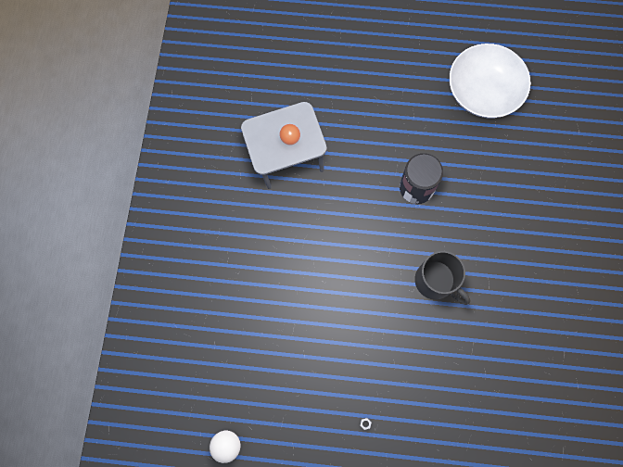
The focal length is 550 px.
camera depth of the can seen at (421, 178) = 1.048 m.
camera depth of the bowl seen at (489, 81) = 1.202 m.
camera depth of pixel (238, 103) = 1.223 m.
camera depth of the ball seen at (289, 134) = 1.033 m.
